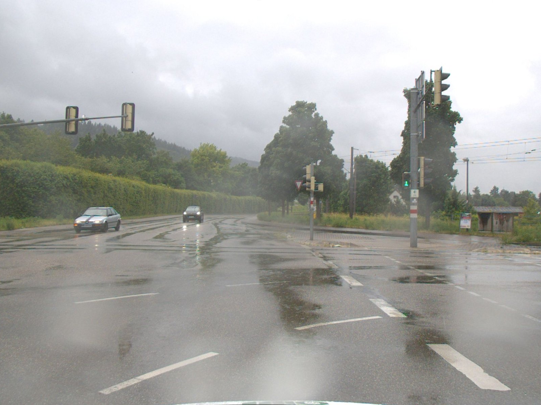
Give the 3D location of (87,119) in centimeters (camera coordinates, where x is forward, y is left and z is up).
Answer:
(2658, 901, 386)

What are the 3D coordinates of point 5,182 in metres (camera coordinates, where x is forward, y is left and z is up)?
(37.10, 18.20, 1.30)

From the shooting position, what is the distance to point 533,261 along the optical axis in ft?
54.6

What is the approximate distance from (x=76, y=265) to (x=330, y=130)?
3291 centimetres

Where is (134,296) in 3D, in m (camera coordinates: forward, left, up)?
(8.89, 2.23, -1.46)

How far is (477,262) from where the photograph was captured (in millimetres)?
15737

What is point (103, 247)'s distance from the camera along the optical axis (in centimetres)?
1901

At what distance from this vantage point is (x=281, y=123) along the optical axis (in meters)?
45.0

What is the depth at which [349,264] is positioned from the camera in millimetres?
14434

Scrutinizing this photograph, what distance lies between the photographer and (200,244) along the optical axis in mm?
20834

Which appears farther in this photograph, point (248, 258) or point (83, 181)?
point (83, 181)

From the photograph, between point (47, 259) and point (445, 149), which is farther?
point (445, 149)

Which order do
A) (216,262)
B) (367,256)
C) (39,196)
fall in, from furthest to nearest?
1. (39,196)
2. (367,256)
3. (216,262)

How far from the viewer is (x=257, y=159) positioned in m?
54.2

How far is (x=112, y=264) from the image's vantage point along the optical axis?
13458 millimetres

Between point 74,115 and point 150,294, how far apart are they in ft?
66.5

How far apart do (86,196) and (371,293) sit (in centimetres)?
3830

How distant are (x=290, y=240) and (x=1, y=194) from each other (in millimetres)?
23517

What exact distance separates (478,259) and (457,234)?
54.9ft

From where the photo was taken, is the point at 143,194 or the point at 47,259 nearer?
the point at 47,259

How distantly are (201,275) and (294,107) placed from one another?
34.2m

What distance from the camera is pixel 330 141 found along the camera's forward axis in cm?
4487

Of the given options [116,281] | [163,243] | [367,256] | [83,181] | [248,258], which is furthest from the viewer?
[83,181]
